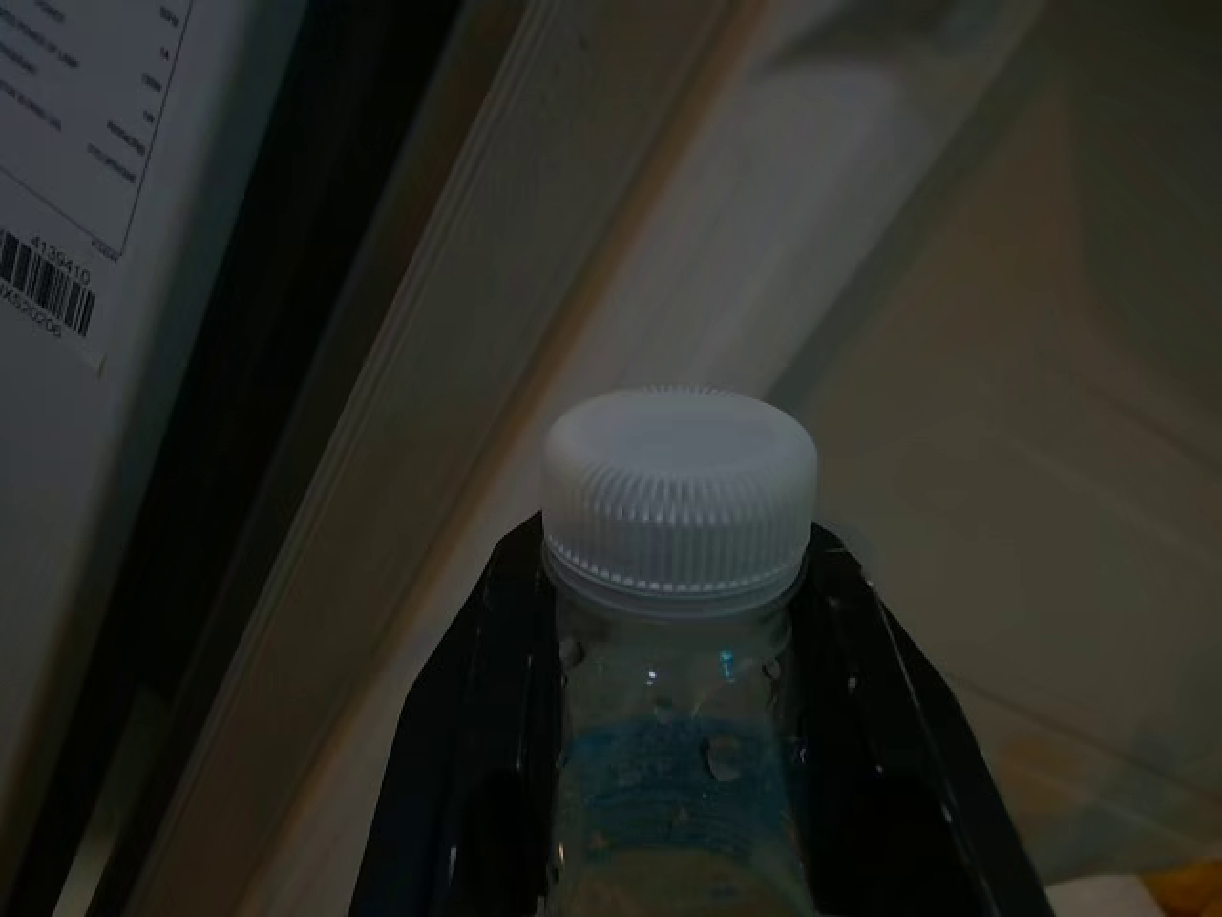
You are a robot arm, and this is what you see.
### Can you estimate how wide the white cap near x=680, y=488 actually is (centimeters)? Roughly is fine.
3

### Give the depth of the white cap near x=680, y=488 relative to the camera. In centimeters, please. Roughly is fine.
7

